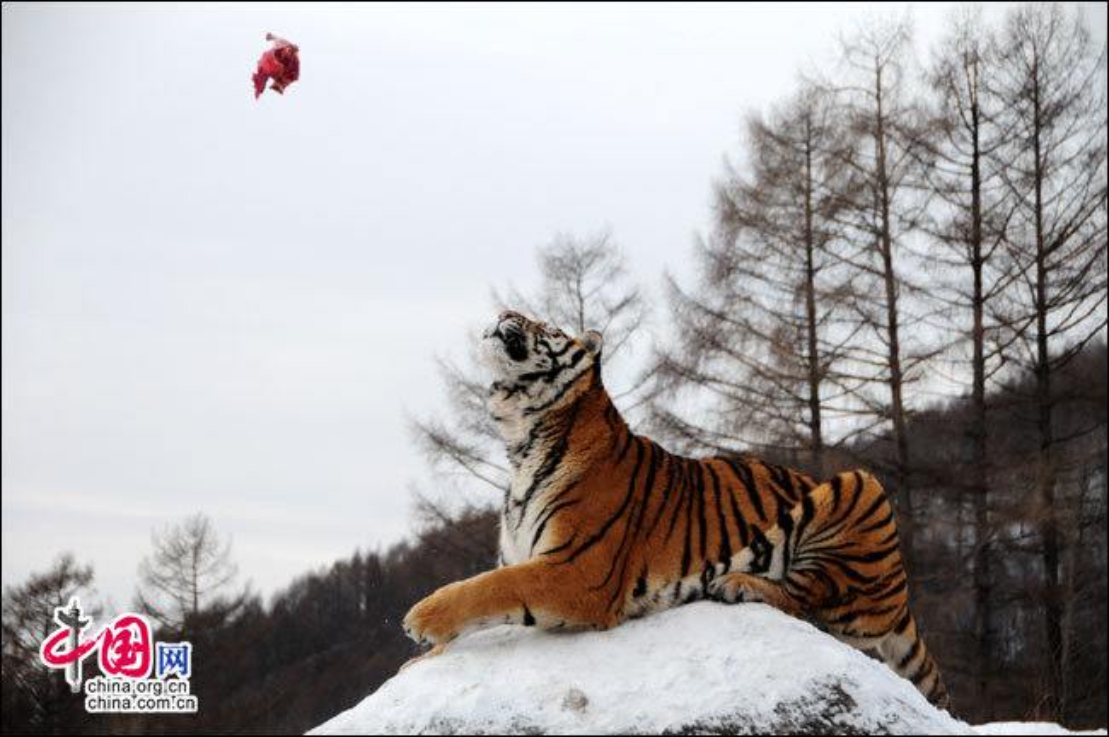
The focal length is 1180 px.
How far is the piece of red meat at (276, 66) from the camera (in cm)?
618.6
